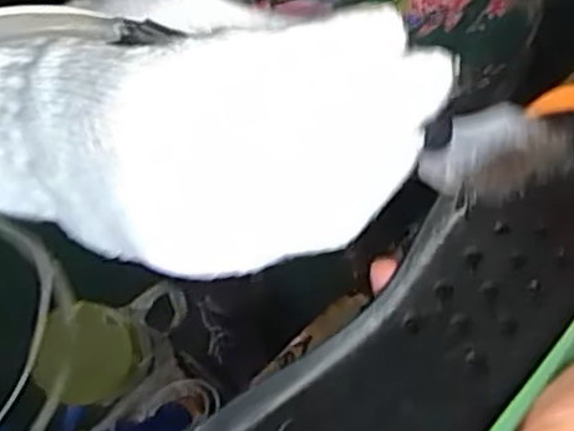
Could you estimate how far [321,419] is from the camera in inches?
10.78

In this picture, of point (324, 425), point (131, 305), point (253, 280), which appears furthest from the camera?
point (253, 280)

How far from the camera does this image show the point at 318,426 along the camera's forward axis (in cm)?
27.3

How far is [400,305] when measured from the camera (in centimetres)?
28.4

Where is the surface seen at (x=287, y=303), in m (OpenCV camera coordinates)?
(0.003, 0.143, 1.261)

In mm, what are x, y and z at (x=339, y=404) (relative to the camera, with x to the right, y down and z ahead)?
(19, 67, 273)

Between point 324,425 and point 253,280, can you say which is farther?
point 253,280

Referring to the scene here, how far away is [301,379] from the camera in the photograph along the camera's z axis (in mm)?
282

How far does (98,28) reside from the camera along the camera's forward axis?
0.215 m

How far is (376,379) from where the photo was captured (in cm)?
27.2

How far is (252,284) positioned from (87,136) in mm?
1049

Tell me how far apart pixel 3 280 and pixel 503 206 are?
0.925 meters

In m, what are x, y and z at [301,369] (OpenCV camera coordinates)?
(0.006, 0.056, 0.283)

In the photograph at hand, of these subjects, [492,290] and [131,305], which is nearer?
[492,290]

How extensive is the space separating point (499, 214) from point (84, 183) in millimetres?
154

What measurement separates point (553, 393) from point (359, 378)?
0.073m

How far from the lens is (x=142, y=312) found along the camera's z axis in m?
0.658

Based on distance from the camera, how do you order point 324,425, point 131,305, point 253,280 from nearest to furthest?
1. point 324,425
2. point 131,305
3. point 253,280

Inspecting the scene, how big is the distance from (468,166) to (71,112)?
0.141m

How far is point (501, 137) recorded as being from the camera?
11.06 inches

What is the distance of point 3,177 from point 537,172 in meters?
0.185

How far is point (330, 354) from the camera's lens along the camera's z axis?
28.2cm
